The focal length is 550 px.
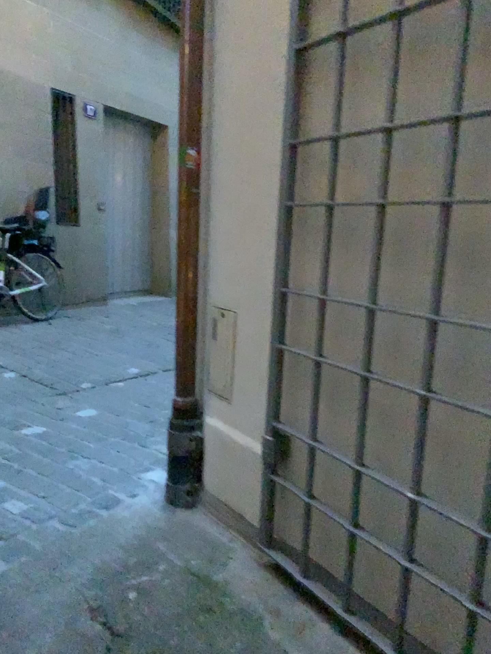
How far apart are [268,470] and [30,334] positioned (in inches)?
146

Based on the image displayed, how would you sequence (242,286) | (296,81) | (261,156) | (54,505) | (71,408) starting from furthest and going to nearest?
(71,408)
(54,505)
(242,286)
(261,156)
(296,81)

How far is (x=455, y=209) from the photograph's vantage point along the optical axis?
1058 mm

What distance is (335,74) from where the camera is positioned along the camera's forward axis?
1.27 metres

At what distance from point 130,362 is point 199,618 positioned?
286cm

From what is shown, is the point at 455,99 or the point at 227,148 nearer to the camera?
the point at 455,99

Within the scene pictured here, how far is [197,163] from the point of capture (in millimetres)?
1714

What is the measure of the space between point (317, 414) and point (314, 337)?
21 centimetres

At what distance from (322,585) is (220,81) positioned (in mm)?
1495

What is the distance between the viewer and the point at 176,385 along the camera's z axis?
184cm

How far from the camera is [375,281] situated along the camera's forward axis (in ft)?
4.00

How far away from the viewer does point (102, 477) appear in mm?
2074

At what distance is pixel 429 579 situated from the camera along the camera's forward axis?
3.80ft

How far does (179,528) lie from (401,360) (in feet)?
3.20

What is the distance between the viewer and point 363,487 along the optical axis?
1.31 metres

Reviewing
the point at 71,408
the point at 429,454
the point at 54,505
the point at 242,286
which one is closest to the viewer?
the point at 429,454

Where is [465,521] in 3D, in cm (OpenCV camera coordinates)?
(44, 40, 108)

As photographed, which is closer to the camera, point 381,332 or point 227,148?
point 381,332

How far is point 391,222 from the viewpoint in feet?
3.88

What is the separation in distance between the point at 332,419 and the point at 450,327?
0.42 metres

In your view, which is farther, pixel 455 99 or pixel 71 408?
pixel 71 408

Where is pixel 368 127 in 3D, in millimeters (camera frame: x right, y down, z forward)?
(277, -431, 1222)

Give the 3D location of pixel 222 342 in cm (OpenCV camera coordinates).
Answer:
(-7, 7, 179)
